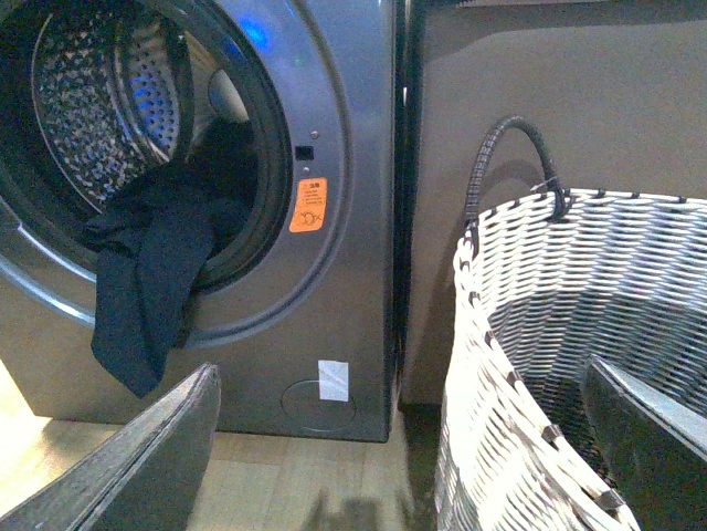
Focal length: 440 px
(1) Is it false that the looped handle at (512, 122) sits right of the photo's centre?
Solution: No
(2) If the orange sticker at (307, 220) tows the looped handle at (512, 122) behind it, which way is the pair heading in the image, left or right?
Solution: Left
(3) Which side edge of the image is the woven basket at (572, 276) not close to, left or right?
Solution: Left
